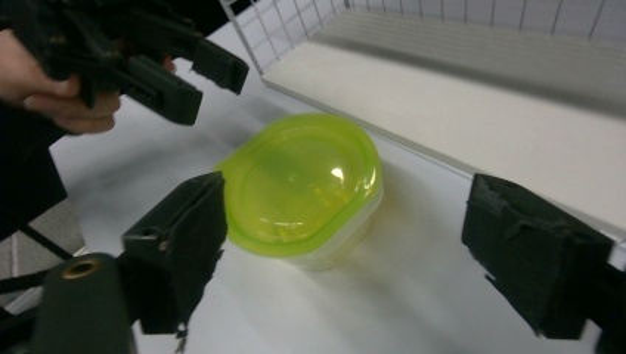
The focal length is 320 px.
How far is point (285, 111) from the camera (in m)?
0.341
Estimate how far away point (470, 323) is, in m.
0.171
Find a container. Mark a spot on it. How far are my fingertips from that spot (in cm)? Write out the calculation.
Where the fingertips would meet: at (337, 195), depth ≈ 11.2 cm
Container: at (301, 183), depth ≈ 19.6 cm
Forward = object depth - fingertip depth = 19.6 - 11.2 = 8.4 cm
Right of the fingertips ≈ -1.5 cm
Down from the fingertips ≈ -0.2 cm
Straight-line distance = sqrt(forward^2 + right^2 + down^2) = sqrt(8.4^2 + (-1.5)^2 + (-0.2)^2) = 8.5 cm
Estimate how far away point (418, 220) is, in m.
0.218
